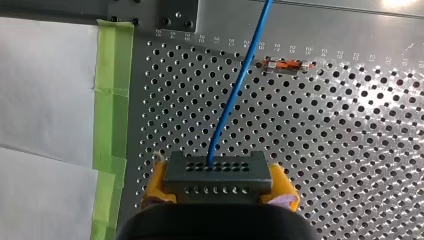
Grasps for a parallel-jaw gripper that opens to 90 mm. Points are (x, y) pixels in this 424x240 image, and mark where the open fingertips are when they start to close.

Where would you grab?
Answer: [[280, 81], [285, 48]]

